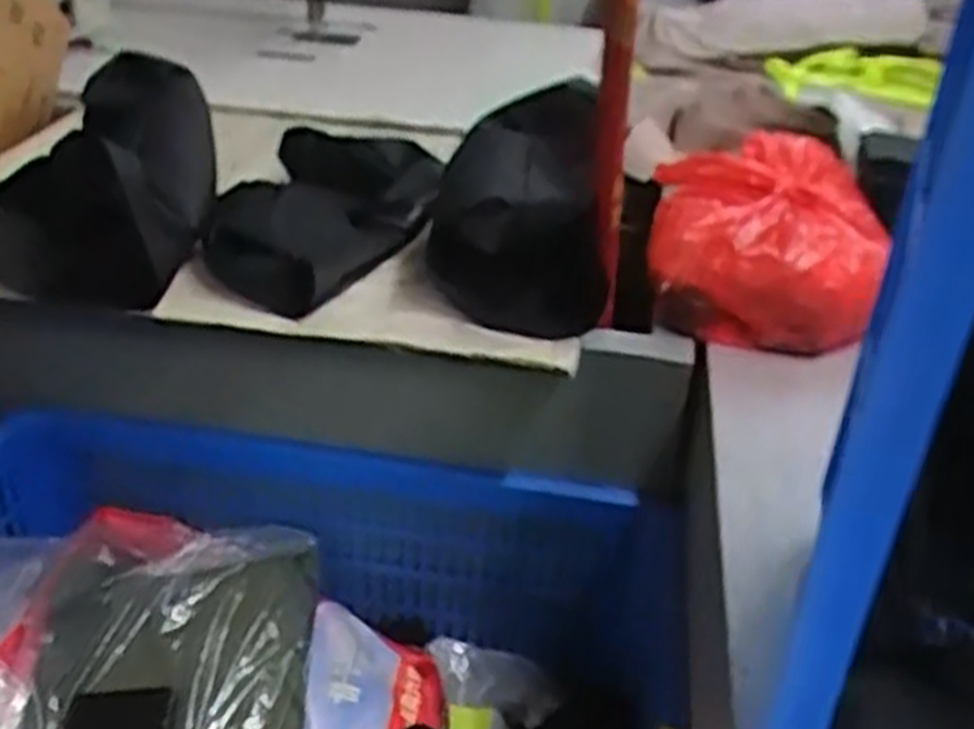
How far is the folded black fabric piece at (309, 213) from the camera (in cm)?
89.8
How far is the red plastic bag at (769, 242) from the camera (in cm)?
88.4
